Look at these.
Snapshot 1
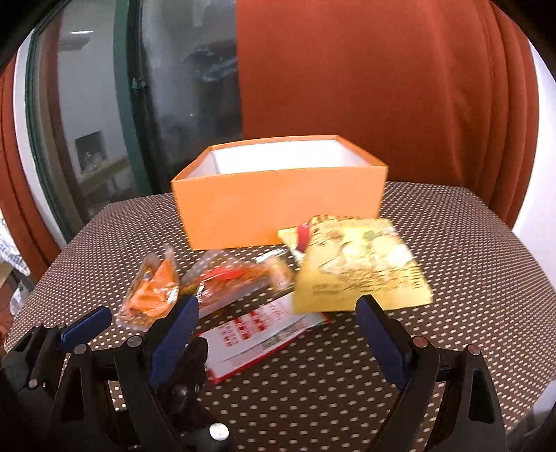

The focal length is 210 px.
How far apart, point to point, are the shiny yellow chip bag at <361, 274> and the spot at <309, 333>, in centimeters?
8 cm.

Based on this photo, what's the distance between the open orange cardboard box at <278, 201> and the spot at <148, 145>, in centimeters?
62 cm.

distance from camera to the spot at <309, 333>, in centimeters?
19 cm.

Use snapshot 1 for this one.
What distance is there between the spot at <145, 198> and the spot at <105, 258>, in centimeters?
25 cm.

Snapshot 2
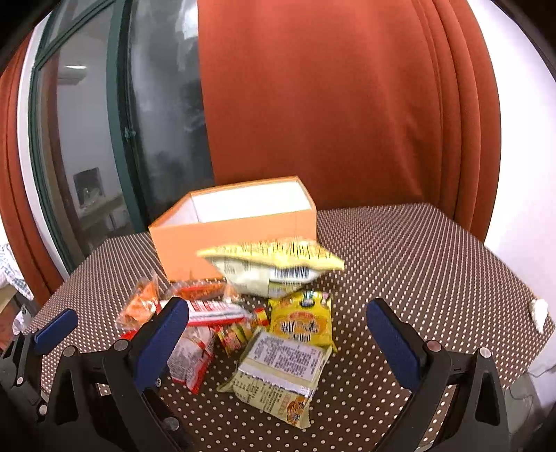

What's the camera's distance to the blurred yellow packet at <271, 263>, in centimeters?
22 cm.

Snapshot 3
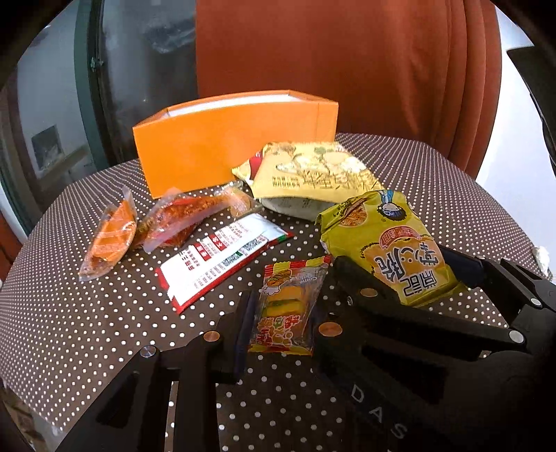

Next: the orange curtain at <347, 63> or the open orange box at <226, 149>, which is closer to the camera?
The open orange box.

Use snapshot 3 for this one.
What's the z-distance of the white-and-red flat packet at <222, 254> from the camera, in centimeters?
19 cm.

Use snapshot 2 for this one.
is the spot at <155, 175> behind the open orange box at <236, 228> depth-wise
Yes.

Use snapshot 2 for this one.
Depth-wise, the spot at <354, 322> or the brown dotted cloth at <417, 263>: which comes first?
The spot at <354, 322>.

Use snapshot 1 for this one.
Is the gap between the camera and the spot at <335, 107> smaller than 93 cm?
Yes.

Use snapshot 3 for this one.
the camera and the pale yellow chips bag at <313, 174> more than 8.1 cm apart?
Yes.

